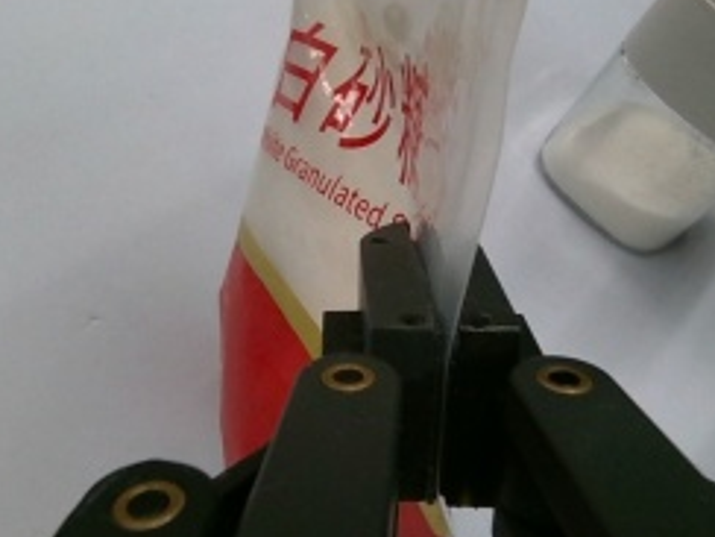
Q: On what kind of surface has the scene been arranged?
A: A plain, pale surface.
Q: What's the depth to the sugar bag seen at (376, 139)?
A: approx. 123 mm
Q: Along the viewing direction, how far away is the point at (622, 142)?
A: approx. 255 mm
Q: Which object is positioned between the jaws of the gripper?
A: The edge of the printed bag is between the jaws of the gripper.
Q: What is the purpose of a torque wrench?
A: A torque wrench is used to tighten fasteners to a specified torque.
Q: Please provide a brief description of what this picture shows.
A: A black robotic gripper is holding the edge of a red and white bag labelled as white granulated sugar, with a clear container of white contents nearby.
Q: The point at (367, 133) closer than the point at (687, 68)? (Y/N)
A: Y
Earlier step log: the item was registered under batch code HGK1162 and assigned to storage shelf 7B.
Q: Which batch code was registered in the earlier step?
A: The registered batch code was HGK1162.
